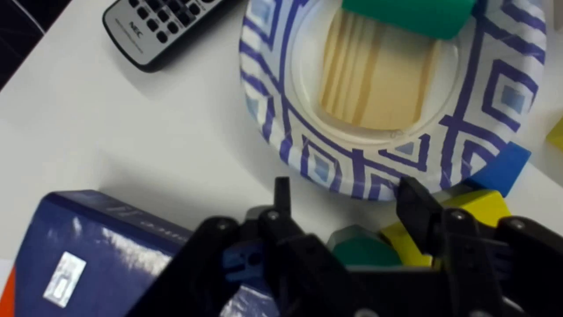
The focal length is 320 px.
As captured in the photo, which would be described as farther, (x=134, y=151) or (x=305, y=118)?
(x=134, y=151)

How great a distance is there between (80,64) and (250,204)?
15.5 cm

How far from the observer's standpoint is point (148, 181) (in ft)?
0.711

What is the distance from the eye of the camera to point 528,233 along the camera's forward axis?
109 millimetres

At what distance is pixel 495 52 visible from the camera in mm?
178

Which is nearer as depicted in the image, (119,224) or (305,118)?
(119,224)

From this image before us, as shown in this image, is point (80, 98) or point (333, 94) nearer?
point (333, 94)

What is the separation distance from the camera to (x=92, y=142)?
22.2 centimetres

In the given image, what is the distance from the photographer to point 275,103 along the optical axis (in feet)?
0.582

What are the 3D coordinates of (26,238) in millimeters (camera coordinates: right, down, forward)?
(-135, 41, 169)

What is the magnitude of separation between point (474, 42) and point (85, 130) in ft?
0.839

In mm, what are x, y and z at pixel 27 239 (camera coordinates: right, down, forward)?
(-134, 42, 169)

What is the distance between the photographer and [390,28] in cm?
20.0

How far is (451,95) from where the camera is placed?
0.640ft

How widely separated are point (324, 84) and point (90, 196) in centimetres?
15.9

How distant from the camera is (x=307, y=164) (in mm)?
165

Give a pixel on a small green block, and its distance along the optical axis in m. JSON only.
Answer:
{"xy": [365, 251], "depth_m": 0.165}

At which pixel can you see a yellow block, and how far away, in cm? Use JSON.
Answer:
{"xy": [480, 207], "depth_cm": 16.6}

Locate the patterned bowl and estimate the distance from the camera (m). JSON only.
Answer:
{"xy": [268, 88], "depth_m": 0.177}

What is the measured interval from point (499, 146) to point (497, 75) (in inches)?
1.66
